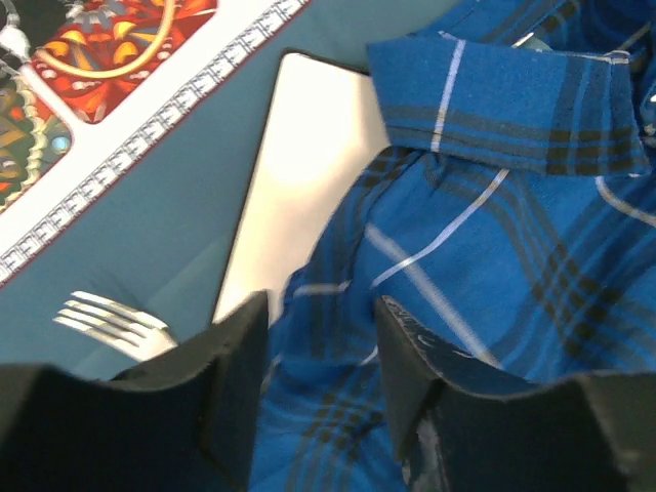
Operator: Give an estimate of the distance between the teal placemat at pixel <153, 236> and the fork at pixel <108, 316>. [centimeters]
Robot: 5.4 cm.
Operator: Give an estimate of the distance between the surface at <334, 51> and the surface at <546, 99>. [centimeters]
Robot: 11.2 cm.
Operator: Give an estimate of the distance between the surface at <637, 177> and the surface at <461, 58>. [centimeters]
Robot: 9.6 cm.
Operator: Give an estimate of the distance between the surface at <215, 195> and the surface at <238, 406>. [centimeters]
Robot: 15.6 cm.
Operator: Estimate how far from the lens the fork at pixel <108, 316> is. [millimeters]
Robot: 232 mm.
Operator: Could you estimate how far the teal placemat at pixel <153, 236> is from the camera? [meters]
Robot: 0.230 m.
